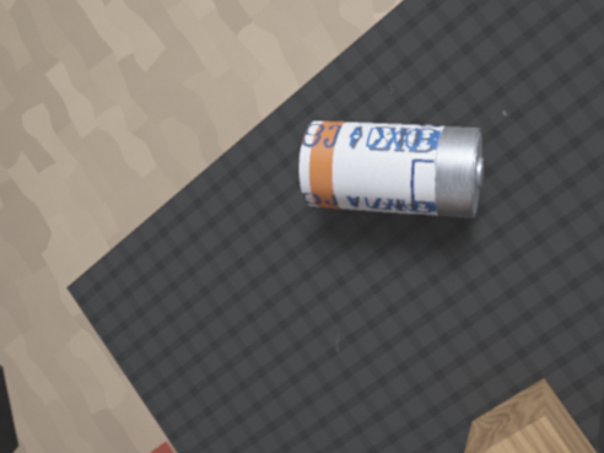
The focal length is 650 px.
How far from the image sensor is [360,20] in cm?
99.5

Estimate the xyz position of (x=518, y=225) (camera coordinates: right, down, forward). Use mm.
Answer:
(66, 0, 192)

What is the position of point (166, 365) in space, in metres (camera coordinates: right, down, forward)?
(-0.047, 0.049, 0.240)

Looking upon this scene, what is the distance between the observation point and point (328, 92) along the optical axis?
0.689 feet

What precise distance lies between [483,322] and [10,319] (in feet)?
4.051

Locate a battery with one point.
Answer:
[392, 168]

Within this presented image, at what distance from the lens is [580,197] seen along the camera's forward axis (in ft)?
0.608

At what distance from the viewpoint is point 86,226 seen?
1.200m

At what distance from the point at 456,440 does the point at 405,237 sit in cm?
6.7

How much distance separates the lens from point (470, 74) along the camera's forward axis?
0.635 ft

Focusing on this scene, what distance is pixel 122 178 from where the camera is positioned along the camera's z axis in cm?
116.7

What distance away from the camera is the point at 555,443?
165 millimetres

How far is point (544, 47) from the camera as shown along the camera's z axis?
18.5 centimetres
